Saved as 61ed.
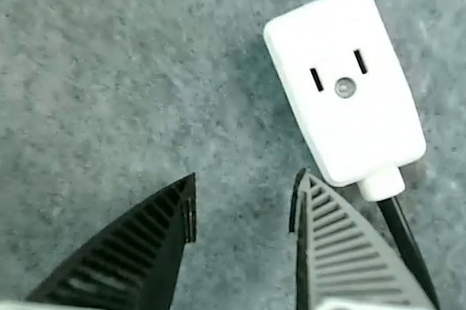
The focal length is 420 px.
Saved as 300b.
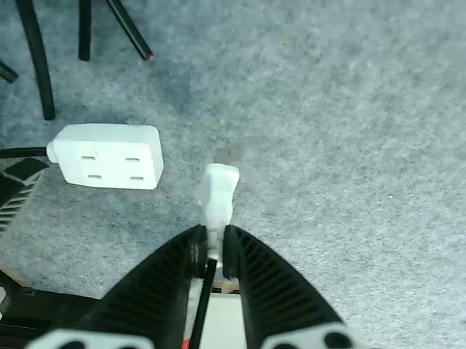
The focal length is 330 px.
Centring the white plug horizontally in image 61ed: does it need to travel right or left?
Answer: left
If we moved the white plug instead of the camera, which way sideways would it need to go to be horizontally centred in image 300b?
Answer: right
